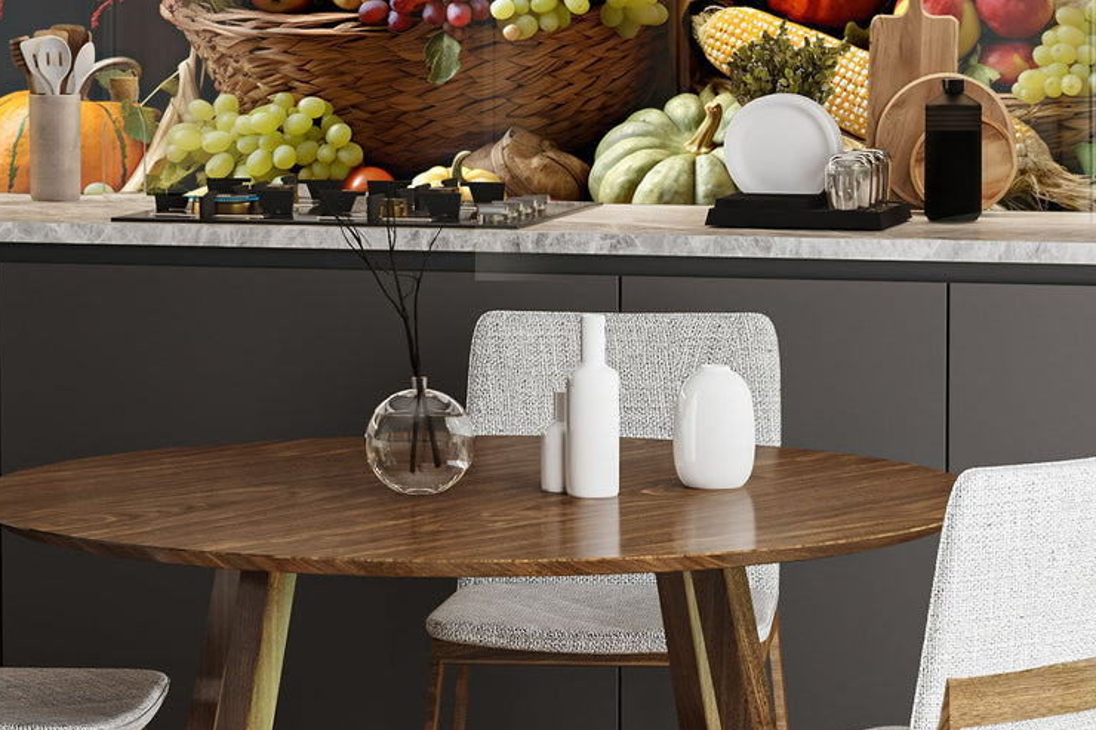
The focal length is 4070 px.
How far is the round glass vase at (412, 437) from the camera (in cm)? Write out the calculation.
Edges: (419, 377), (419, 495)
True size ≈ 13.8 cm
Size in the image = 495 - 377 = 118 px
Distance from the camera = focal length * true size / size in the image = 4070 * 13.8 / 118 = 476.0 cm
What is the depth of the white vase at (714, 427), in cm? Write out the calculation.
Edges: (714, 364), (714, 490)
True size ≈ 15.1 cm
Size in the image = 490 - 364 = 126 px
Distance from the camera = focal length * true size / size in the image = 4070 * 15.1 / 126 = 487.8 cm
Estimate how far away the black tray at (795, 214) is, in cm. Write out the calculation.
Edges: (708, 210), (911, 214)
True size ≈ 34.2 cm
Size in the image = sqrt((911 - 708)^2 + (214 - 210)^2) = 203 px
Distance from the camera = focal length * true size / size in the image = 4070 * 34.2 / 203 = 685.7 cm
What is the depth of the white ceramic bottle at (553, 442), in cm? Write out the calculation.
Edges: (554, 392), (553, 493)
True size ≈ 12.1 cm
Size in the image = sqrt((554 - 553)^2 + (493 - 392)^2) = 101 px
Distance from the camera = focal length * true size / size in the image = 4070 * 12.1 / 101 = 487.6 cm
